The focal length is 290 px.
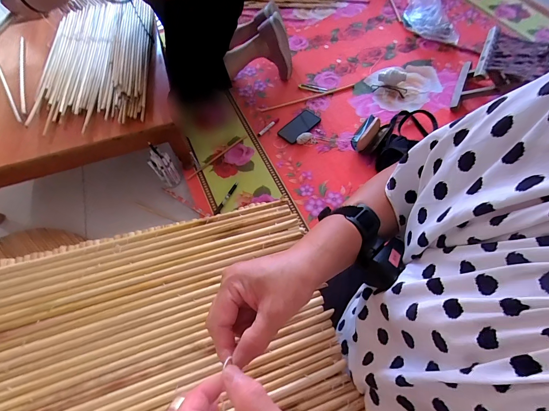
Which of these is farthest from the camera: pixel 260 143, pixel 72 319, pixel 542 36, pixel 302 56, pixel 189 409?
pixel 542 36

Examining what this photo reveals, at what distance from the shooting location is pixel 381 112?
1056 millimetres

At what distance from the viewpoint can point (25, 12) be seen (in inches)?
28.40

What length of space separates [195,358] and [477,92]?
119.2cm

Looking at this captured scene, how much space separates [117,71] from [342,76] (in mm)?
785

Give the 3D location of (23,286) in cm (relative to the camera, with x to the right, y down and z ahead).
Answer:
(-28.1, 9.1, 32.7)

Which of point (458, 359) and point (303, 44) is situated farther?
point (303, 44)

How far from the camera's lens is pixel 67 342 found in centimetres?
30.9

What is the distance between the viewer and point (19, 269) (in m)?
0.334

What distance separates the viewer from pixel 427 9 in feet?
4.184

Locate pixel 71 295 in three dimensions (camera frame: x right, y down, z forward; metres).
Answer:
(-0.230, 0.102, 0.330)

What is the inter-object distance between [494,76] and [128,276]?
4.062 ft

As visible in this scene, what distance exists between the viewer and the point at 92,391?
293 mm

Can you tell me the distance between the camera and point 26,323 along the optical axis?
0.312 m

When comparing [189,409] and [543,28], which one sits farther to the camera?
[543,28]

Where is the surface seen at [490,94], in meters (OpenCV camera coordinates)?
(0.757, -0.390, 1.023)

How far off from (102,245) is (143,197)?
2.264 ft

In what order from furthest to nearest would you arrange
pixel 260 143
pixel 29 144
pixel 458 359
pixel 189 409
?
pixel 260 143
pixel 29 144
pixel 458 359
pixel 189 409

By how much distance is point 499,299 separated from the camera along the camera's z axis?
0.190m

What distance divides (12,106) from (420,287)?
1.114 meters

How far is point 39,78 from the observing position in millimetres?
876

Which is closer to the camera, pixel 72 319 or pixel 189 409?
pixel 189 409

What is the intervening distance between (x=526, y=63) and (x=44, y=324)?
1.432m
